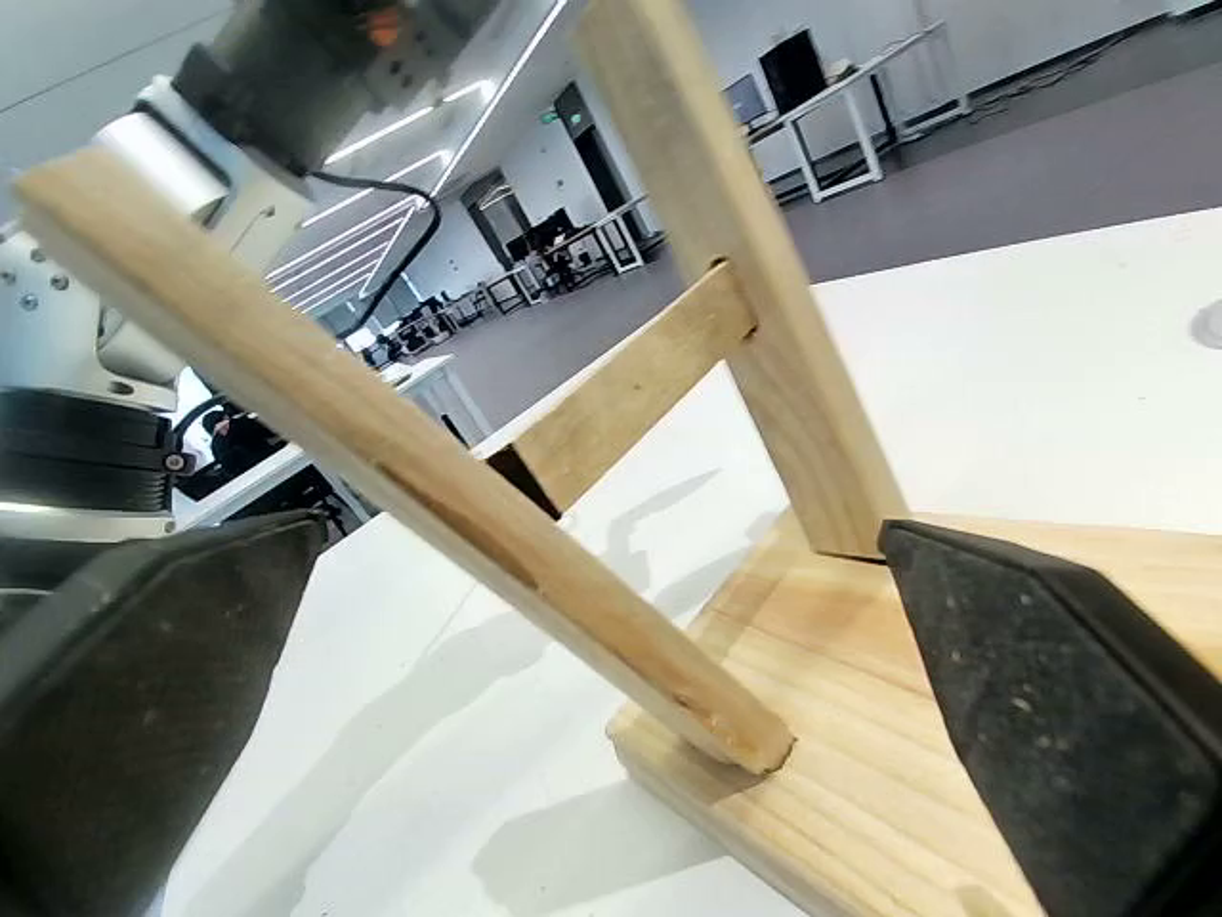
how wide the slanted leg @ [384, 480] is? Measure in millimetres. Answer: 21 mm.
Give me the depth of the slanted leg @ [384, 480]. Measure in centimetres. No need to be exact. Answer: 11 cm.
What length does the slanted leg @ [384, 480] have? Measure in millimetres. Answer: 202 mm.
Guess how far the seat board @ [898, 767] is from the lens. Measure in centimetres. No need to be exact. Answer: 15 cm.
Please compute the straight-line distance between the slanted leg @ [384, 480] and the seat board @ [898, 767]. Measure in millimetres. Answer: 144 mm.
